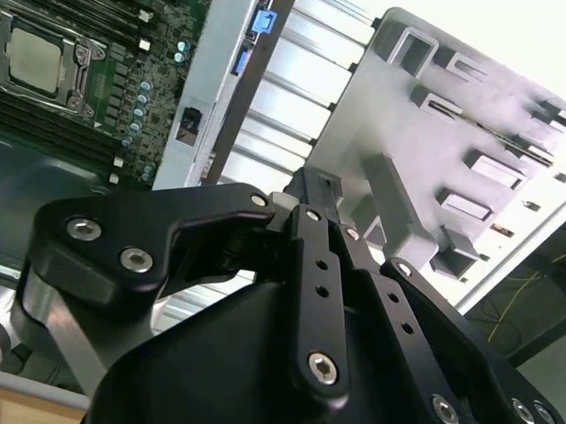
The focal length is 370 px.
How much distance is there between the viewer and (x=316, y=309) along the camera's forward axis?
7.9 centimetres

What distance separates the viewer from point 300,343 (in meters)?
0.068

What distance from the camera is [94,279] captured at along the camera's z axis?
0.223 ft

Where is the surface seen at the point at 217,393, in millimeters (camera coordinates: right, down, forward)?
(-11, 30, 60)

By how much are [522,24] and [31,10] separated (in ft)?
1.325

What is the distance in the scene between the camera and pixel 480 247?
0.425m

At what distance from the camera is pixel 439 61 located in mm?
304

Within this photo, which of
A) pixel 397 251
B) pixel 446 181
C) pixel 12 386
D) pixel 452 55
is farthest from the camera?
pixel 12 386

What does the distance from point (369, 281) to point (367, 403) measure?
0.036m

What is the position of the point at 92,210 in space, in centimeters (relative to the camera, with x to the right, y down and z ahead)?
(-4.2, 0.0, 8.0)

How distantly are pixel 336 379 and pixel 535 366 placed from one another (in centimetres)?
222.6

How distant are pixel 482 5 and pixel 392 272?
287mm

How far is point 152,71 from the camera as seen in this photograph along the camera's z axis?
315 mm

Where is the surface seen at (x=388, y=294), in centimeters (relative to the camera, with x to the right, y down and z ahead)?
(2.8, 2.2, 9.8)

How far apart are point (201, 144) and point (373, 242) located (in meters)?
0.235

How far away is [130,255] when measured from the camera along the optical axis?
0.074 m

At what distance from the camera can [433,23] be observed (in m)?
0.301

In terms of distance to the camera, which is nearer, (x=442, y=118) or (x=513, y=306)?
(x=442, y=118)

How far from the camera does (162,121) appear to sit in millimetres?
339

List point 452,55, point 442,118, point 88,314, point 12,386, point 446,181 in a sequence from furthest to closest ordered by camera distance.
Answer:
point 12,386, point 446,181, point 442,118, point 452,55, point 88,314

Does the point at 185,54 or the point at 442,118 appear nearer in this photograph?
the point at 185,54

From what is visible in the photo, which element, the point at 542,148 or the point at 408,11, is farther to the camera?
the point at 542,148

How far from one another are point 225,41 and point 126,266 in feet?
0.409
